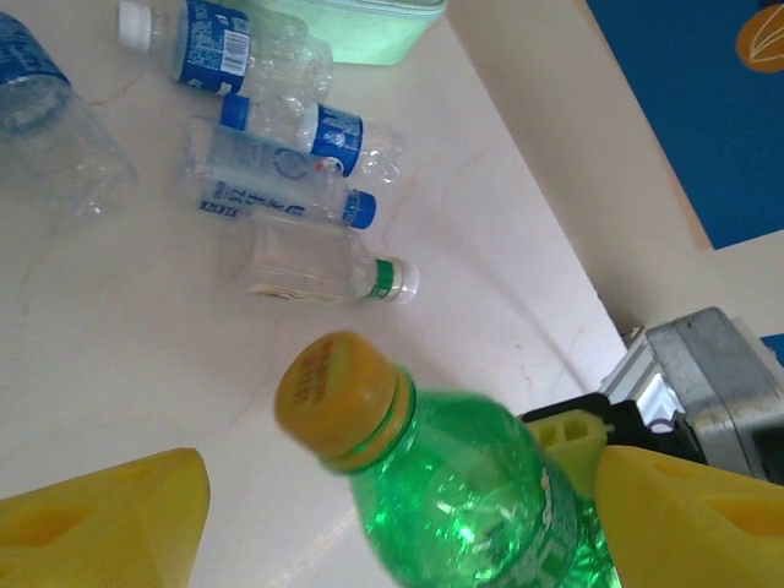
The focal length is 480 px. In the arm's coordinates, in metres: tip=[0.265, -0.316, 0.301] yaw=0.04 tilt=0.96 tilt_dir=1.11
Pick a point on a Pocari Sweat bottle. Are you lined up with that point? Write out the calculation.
Pocari Sweat bottle: at (55, 143)
Going straight down, the gripper lands at: (161, 473)
Offset right in the picture ≈ -0.096 m
Offset up in the picture ≈ 0.195 m
Picture right, in the arm's axes = (cos(yaw), sin(yaw)) = (cos(0.04), sin(0.04)) = (0.999, 0.040)
Picture up, in the arm's axes = (-sin(yaw), cos(yaw)) = (-0.040, 0.999)
Move = offset right * picture right + offset up * picture up = -0.096 * (0.999, 0.040) + 0.195 * (-0.040, 0.999) = (-0.104, 0.191) m
New position = tip + move = (0.265, -0.316) + (-0.104, 0.191) = (0.161, -0.125) m
Distance to move = sqrt((-0.104)^2 + 0.191^2) = 0.217 m
Lined up (within 0.02 m)? 0.217 >= 0.02, so no
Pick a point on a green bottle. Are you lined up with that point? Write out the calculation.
Green bottle: at (463, 507)
Going straight down, the gripper lands at: (161, 473)
Offset right in the picture ≈ 0.038 m
Offset up in the picture ≈ -0.009 m
Picture right, in the arm's axes = (cos(yaw), sin(yaw)) = (cos(0.04), sin(0.04)) = (0.999, 0.040)
Picture up, in the arm's axes = (-sin(yaw), cos(yaw)) = (-0.040, 0.999)
Move = offset right * picture right + offset up * picture up = 0.038 * (0.999, 0.040) + (-0.009) * (-0.040, 0.999) = (0.038, -0.007) m
New position = tip + move = (0.265, -0.316) + (0.038, -0.007) = (0.303, -0.323) m
Distance to move = sqrt(0.038^2 + (-0.007)^2) = 0.039 m
Lined up (within 0.02 m)? 0.039 >= 0.02, so no
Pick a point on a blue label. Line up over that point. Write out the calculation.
Blue label: at (218, 39)
Going straight down, the gripper lands at: (161, 473)
Offset right in the picture ≈ -0.016 m (measured parallel to the ground, though from here the point appears right of the landing spot)
Offset up in the picture ≈ 0.302 m
Picture right, in the arm's axes = (cos(yaw), sin(yaw)) = (cos(0.04), sin(0.04)) = (0.999, 0.040)
Picture up, in the arm's axes = (-sin(yaw), cos(yaw)) = (-0.040, 0.999)
Move = offset right * picture right + offset up * picture up = -0.016 * (0.999, 0.040) + 0.302 * (-0.040, 0.999) = (-0.028, 0.301) m
New position = tip + move = (0.265, -0.316) + (-0.028, 0.301) = (0.237, -0.015) m
Distance to move = sqrt((-0.028)^2 + 0.301^2) = 0.302 m
Lined up to begin with (within 0.02 m)? 0.302 >= 0.02, so no
